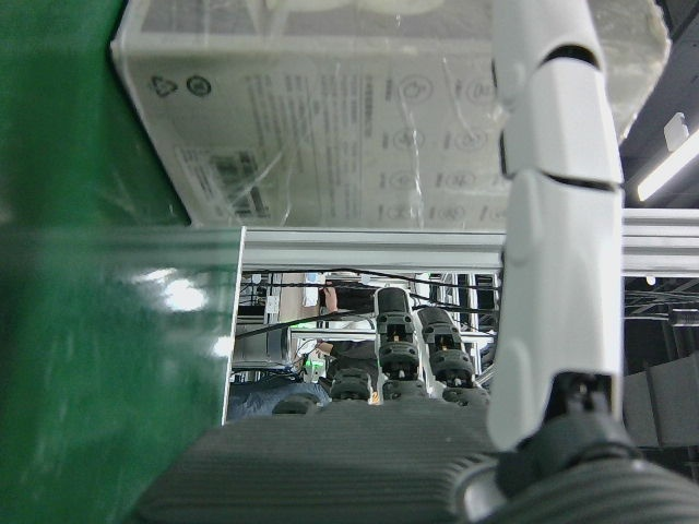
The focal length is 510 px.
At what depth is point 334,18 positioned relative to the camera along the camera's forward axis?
5.69 inches

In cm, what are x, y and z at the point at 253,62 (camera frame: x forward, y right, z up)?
(14.4, -2.8, 5.8)

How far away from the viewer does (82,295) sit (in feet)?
0.457

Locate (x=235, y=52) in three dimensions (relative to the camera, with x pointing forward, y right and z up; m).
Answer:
(0.142, -0.032, 0.060)

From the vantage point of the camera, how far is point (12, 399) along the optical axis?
0.114 metres

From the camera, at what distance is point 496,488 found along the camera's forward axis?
3.03 inches

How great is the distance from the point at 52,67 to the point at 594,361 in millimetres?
133

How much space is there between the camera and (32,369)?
0.120 m

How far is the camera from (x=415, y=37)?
0.464ft

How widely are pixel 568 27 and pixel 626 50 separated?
7.7cm

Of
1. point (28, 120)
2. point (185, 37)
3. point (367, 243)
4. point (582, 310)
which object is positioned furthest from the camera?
point (367, 243)

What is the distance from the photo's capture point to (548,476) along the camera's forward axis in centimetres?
6.9

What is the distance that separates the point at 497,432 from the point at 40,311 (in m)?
0.108

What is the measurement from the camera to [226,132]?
0.554 feet

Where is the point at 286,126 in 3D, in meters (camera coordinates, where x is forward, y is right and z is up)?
(0.165, -0.021, 0.046)

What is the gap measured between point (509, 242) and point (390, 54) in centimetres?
8.5

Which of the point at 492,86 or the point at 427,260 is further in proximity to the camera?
the point at 427,260

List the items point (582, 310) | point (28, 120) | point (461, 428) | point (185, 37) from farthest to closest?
point (185, 37) → point (28, 120) → point (461, 428) → point (582, 310)

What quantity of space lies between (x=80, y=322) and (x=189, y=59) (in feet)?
0.262

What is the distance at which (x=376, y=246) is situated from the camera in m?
0.483

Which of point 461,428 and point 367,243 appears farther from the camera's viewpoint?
point 367,243

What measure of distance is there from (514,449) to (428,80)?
10.9 centimetres
